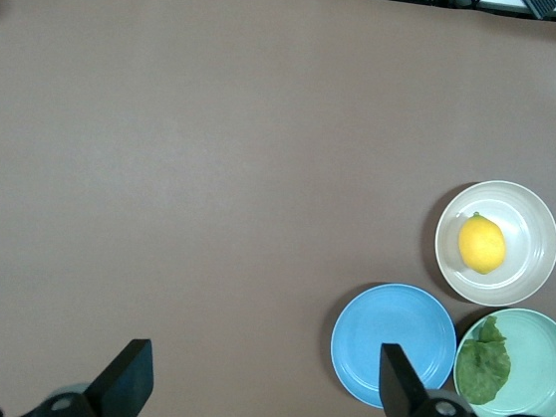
**Could you estimate how far the spot at pixel [136, 325] is from the camera? Use a full sentence.**
From where the picture was taken, the spot at pixel [136, 325] is about 61.8 cm away.

**Estimate how far from the lens the lettuce seen at [482, 363] is. Use a full sentence.**
Seen from the camera, the lettuce seen at [482, 363] lies at a depth of 59.6 cm.

**What depth does the camera see the lemon seen at [480, 243] at? Use a full sentence.**
Seen from the camera, the lemon seen at [480, 243] lies at a depth of 55.9 cm.

